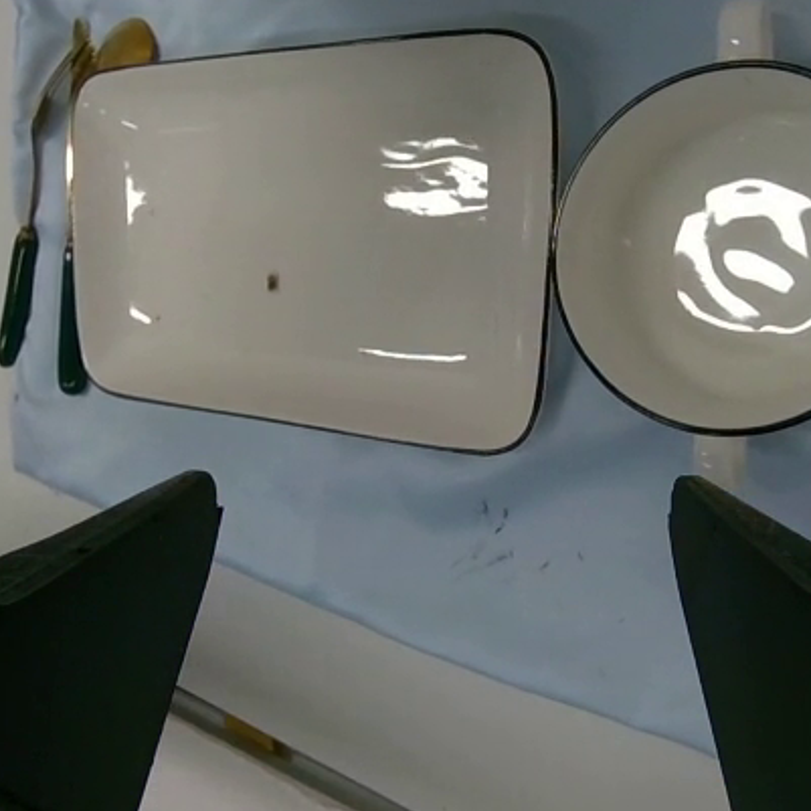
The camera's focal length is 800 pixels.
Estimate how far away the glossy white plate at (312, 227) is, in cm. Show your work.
True size ~ 15.2 cm
Opposite edges: (313, 49), (313, 425)
Size in pixels = 425 - 49 = 376 px
Depth = focal length * true size / size in pixels = 800 * 15.2 / 376 = 32.3 cm
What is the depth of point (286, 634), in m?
0.394
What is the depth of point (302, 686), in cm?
39.3
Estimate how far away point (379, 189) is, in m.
0.321
